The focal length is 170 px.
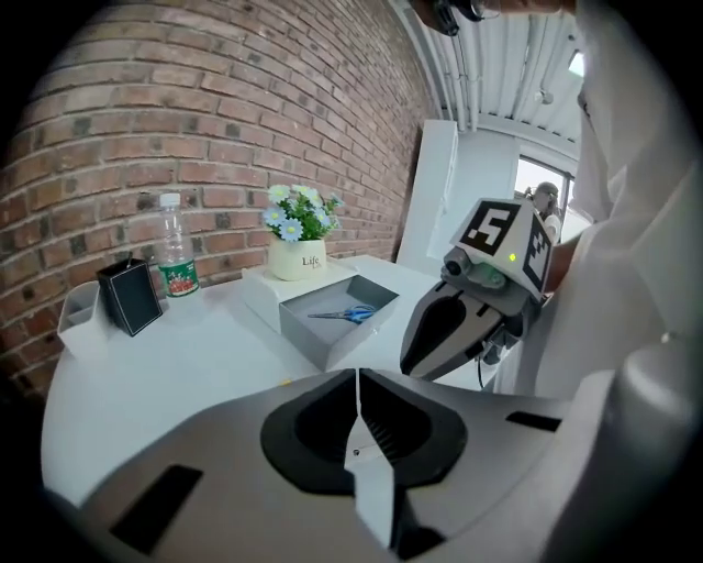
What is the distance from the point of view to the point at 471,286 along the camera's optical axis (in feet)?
0.471

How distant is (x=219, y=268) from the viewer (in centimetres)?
38.8

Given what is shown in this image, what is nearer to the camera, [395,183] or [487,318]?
[487,318]

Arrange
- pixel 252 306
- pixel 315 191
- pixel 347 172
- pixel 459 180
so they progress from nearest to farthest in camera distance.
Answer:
pixel 315 191
pixel 252 306
pixel 347 172
pixel 459 180

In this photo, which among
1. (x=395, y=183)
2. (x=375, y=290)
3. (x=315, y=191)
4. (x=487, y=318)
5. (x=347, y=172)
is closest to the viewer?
(x=487, y=318)

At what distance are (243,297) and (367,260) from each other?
649mm

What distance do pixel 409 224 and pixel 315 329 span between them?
129.9 cm

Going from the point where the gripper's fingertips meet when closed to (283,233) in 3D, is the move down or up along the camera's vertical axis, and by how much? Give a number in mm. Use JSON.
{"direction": "up", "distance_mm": 134}

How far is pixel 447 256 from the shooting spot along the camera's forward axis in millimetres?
158

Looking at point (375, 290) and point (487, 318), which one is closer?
point (487, 318)

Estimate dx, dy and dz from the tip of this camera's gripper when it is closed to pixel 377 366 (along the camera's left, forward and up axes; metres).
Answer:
(-0.030, 0.137, -0.076)

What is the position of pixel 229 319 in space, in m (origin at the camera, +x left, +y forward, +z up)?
(0.246, 0.279, -0.067)

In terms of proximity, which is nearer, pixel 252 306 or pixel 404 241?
pixel 252 306

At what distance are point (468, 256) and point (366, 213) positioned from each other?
34.17 inches

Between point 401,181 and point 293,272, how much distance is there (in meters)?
1.255

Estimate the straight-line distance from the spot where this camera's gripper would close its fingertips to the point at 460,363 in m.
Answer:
0.094

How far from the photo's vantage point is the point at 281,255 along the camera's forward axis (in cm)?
29.5

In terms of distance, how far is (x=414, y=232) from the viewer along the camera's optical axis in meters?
1.310

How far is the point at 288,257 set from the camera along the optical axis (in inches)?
11.65

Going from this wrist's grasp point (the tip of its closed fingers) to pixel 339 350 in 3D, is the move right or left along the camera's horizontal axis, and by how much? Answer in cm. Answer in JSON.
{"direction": "left", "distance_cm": 2.7}

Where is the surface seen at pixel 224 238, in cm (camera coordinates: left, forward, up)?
(35.1, 37.4, 13.0)

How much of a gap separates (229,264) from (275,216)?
0.294m

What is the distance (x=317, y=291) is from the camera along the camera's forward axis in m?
0.344

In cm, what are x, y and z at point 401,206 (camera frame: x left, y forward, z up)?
(-41.1, 130.5, 68.4)

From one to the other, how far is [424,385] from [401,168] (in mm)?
1403

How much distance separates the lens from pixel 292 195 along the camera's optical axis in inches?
19.77

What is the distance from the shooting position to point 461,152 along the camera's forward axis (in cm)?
172.0
